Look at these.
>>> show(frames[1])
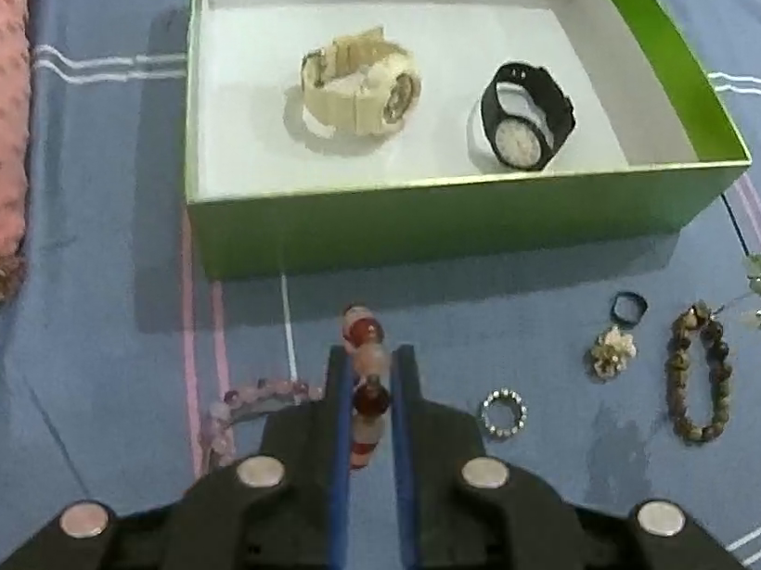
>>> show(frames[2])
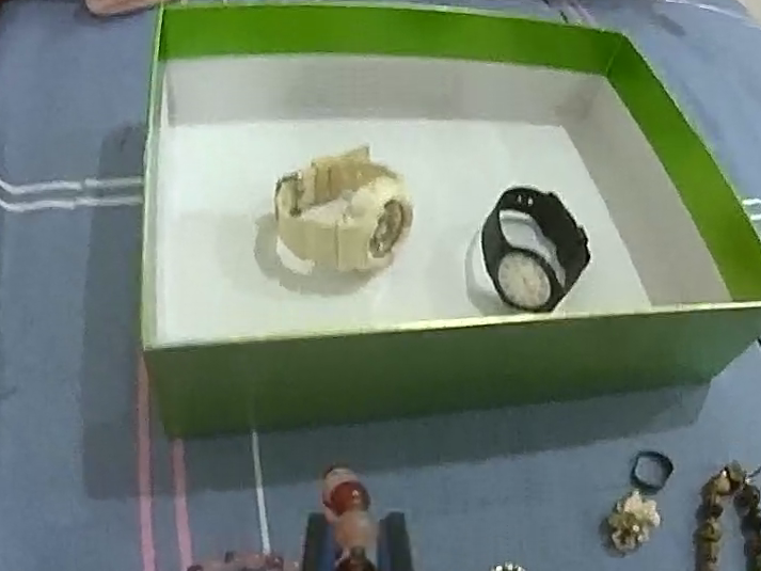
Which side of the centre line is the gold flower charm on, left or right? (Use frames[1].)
right

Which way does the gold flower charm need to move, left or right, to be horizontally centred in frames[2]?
left

